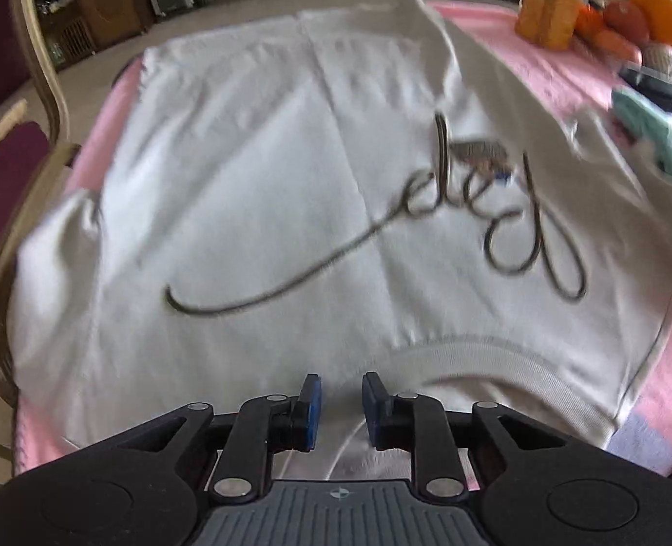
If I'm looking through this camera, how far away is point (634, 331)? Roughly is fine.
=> Close to 16cm.
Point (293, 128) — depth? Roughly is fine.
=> Roughly 26cm.
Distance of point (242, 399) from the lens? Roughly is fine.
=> Roughly 16cm from the viewpoint.
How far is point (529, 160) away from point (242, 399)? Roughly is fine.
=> ~24cm
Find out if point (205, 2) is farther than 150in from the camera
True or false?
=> False.
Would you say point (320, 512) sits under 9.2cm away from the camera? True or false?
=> True.
